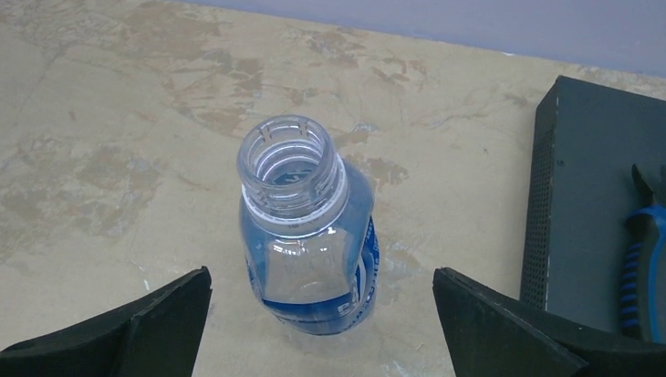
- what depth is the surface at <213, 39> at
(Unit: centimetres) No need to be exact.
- 43 centimetres
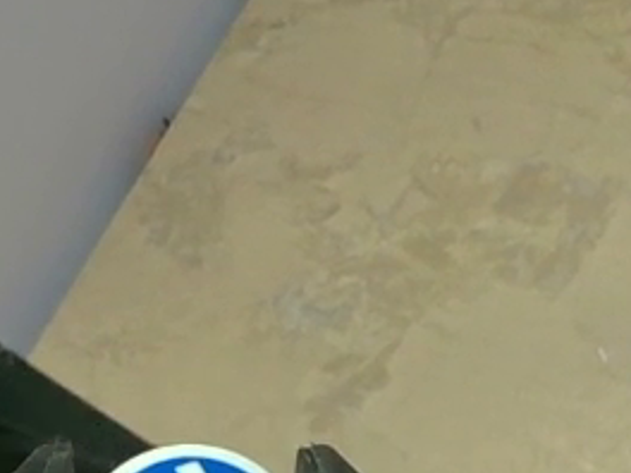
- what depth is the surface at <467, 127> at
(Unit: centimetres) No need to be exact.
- 69 centimetres
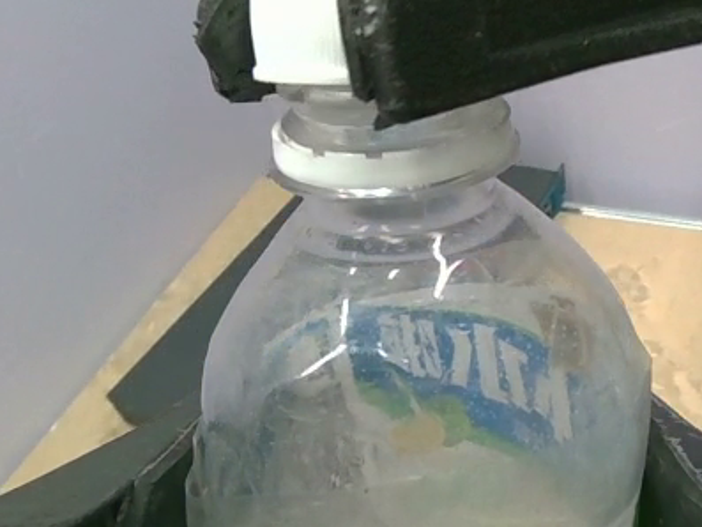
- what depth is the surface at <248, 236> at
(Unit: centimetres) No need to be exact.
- 97 centimetres
